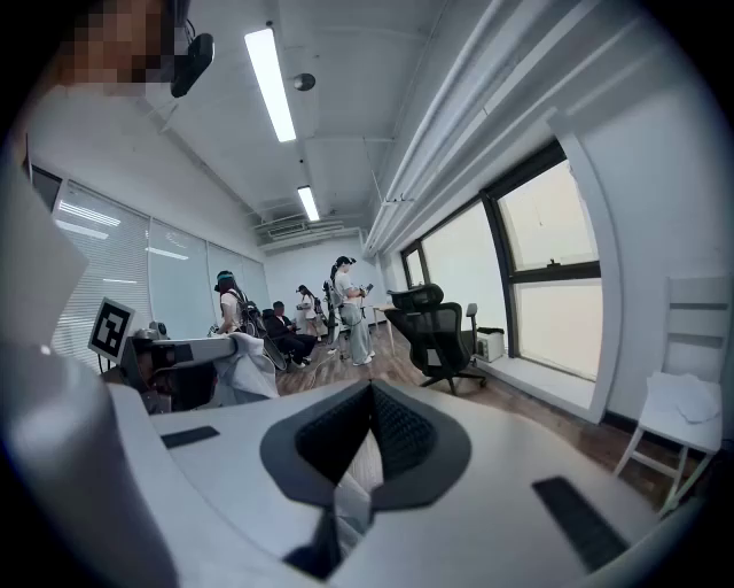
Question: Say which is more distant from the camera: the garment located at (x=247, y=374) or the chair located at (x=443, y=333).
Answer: The chair is deeper.

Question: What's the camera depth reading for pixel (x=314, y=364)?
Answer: Depth: 2.72 metres.

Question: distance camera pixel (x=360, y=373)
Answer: The camera is 2.14 metres from pixel (x=360, y=373).

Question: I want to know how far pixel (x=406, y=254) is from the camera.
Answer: About 3.57 metres from the camera.

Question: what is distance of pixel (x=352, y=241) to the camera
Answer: The camera is 4.71 metres from pixel (x=352, y=241).

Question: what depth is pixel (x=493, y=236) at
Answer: 1.40 metres, roughly.

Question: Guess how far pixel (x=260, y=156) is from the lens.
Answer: That's 2.00 metres.

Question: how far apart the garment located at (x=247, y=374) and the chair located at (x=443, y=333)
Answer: 1.10 metres or so.

